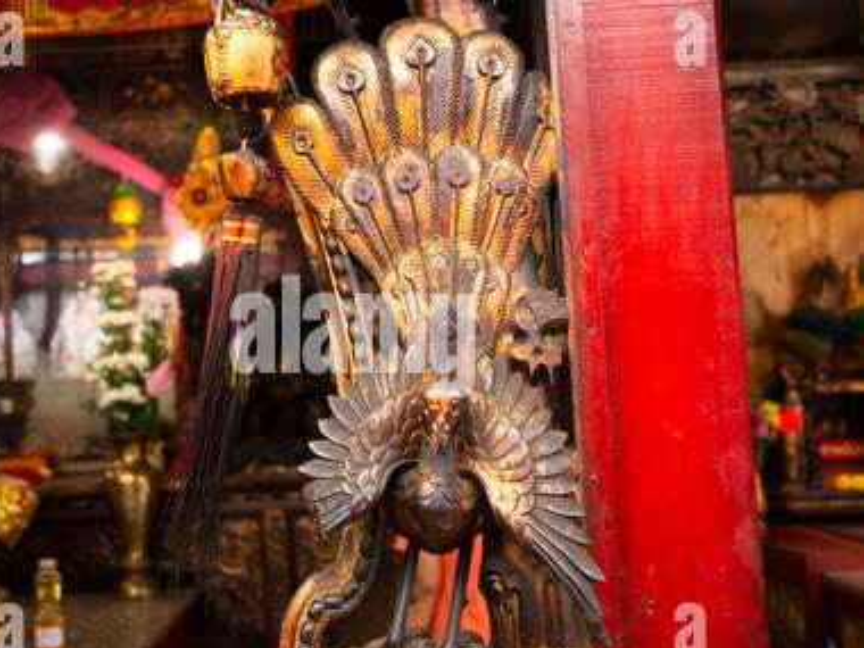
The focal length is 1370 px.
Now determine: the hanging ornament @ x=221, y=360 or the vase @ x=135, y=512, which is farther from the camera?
The vase is the more distant one.
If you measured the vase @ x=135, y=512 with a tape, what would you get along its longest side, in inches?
Probably 12.1in.
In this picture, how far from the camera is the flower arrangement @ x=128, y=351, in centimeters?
Around 270.1cm.
